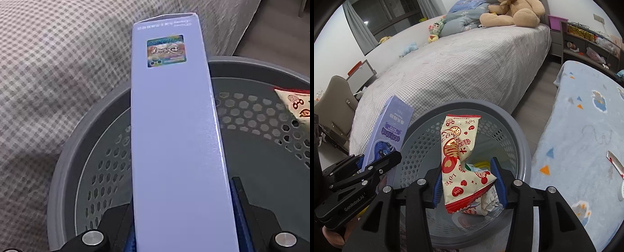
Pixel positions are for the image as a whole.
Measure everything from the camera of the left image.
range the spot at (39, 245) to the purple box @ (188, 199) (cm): 20
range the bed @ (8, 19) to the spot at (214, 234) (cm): 25
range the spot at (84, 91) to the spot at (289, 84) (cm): 19
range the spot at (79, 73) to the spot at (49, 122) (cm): 5
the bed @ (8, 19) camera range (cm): 22
